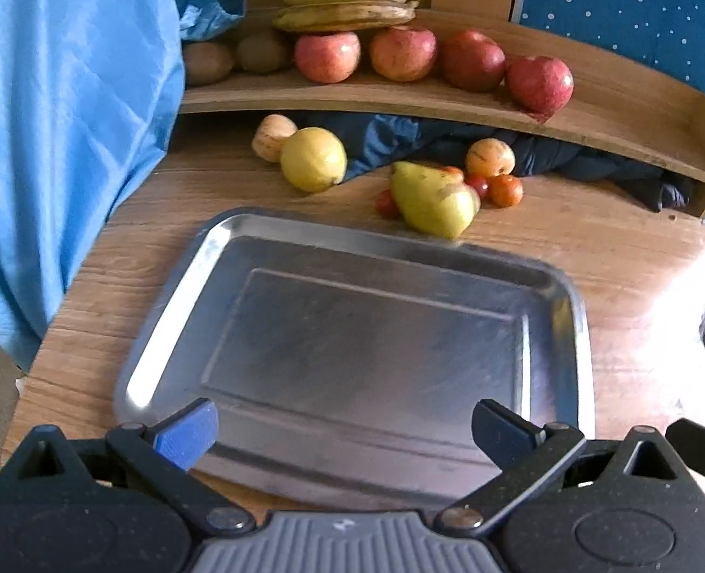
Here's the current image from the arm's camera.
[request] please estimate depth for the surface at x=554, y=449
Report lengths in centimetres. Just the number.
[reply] 7.9
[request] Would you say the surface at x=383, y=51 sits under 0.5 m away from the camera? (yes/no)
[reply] Yes
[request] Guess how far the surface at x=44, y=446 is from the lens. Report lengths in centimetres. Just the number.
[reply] 6.8
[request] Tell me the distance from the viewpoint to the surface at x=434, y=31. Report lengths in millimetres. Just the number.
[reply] 350
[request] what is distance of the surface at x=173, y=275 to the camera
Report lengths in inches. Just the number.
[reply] 10.6
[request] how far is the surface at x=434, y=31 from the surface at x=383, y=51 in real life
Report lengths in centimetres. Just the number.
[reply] 7.5
